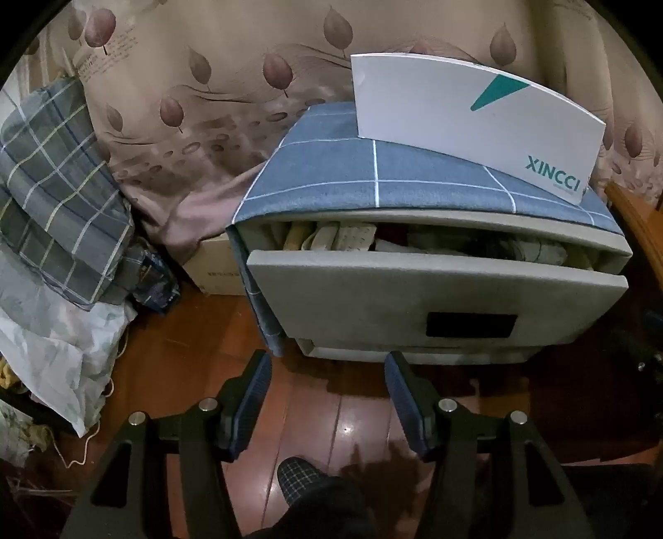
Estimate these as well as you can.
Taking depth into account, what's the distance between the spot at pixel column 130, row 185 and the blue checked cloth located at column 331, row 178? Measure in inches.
27.2 inches or so.

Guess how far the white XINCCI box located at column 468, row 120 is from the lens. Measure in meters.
0.195 meters, roughly.

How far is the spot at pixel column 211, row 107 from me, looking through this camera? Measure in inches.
Roughly 16.1 inches from the viewpoint.

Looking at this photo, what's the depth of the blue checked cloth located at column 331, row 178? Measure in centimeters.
About 22.7 centimeters.

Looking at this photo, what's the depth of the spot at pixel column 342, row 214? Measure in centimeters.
20.5 centimeters.

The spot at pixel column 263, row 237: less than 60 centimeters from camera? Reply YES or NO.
YES

